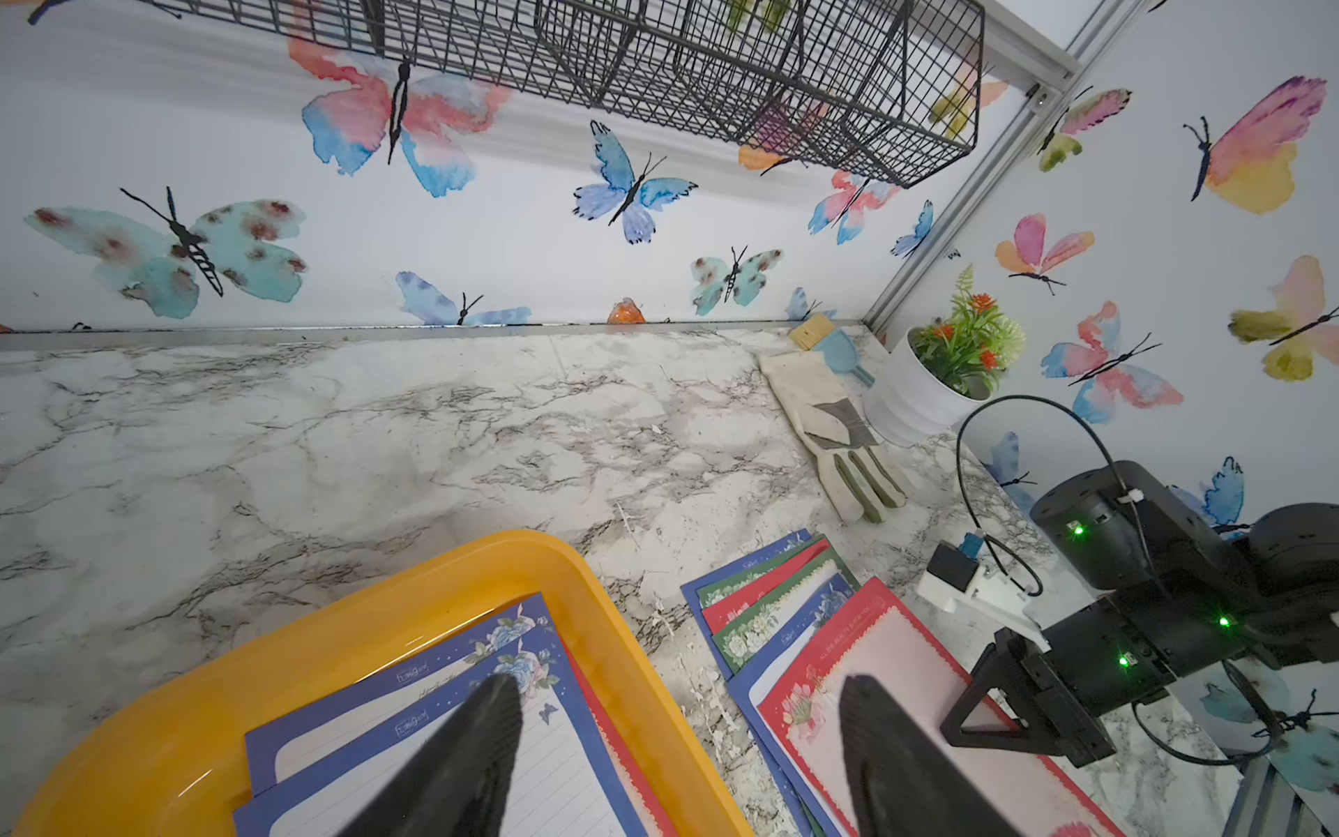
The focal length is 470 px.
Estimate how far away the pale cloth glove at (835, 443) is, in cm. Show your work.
Actual size: about 23.9 cm
Opposite edges: (773, 355), (882, 509)
Apparent size = sqrt((882 - 773)^2 + (509 - 355)^2) = 189 px
Depth = focal length * actual size / apparent size = 470 * 23.9 / 189 = 59.4 cm
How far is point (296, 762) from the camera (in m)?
0.256
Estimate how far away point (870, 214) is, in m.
0.686
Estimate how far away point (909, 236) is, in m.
0.765
